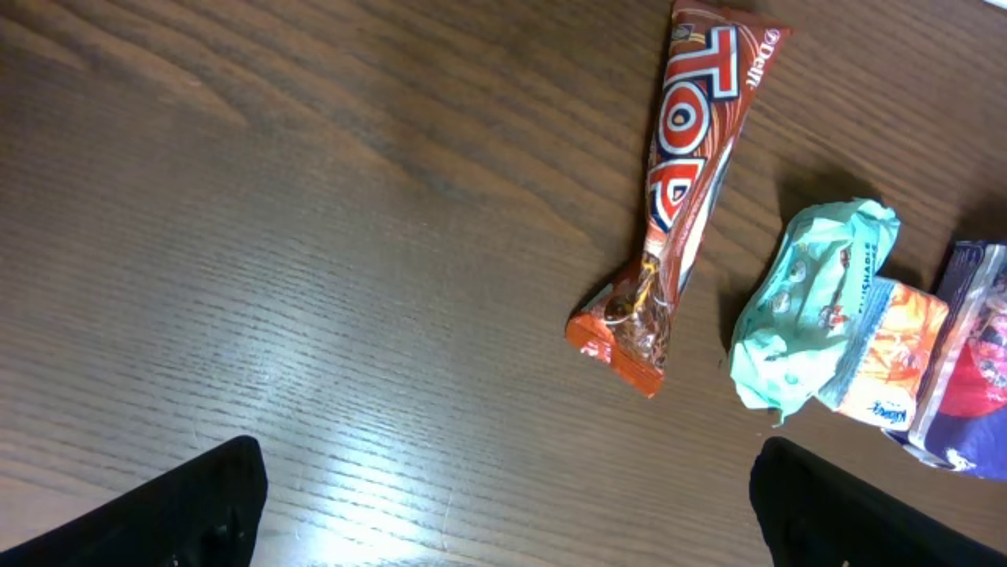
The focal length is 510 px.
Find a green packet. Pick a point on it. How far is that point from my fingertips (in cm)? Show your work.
Where the fingertips would meet: at (504, 466), depth ≈ 9.5 cm
Green packet: at (795, 328), depth ≈ 24.0 cm
Ahead = object depth - fingertip depth = 24.0 - 9.5 = 14.5 cm
Right of the fingertips ≈ 13.6 cm
Down from the fingertips ≈ -1.3 cm
Distance = √(ahead² + right² + down²) = √(14.5² + 13.6² + (-1.3)²) = 19.9 cm
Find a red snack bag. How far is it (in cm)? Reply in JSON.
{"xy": [726, 41], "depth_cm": 20.9}
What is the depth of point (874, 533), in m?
0.064
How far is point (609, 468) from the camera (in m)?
0.276
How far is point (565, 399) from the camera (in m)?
0.262
